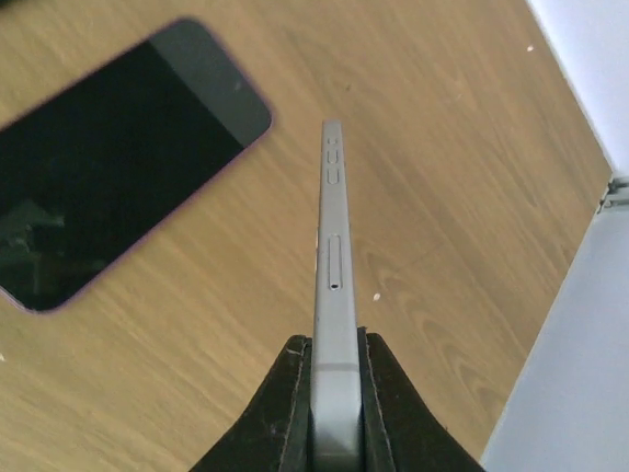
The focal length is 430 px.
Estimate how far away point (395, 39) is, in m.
0.30
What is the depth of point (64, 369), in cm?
18.3
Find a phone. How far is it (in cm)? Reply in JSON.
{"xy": [86, 173], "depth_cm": 18.6}
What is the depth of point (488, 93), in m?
0.35
